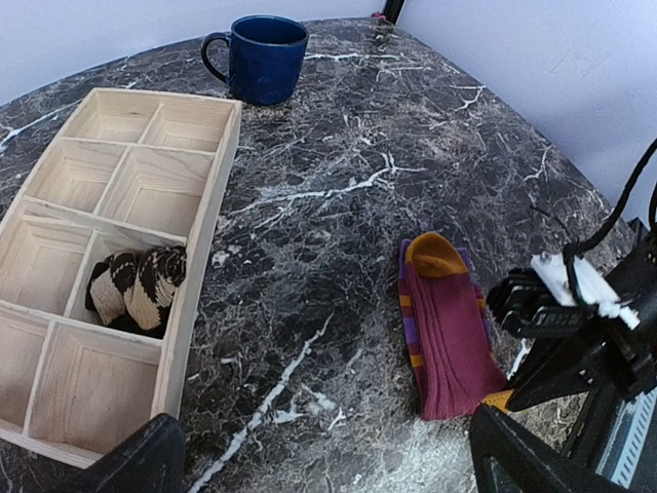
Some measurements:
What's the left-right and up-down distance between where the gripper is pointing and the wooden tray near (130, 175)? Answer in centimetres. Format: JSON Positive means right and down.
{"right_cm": -15.9, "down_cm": -3.4}
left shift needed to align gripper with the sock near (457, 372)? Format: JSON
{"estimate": false}
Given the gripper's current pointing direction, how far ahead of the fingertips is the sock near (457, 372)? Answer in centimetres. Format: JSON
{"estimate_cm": 12.3}
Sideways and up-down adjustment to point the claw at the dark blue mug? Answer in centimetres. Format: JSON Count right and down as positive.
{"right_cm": -5.5, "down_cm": -14.4}
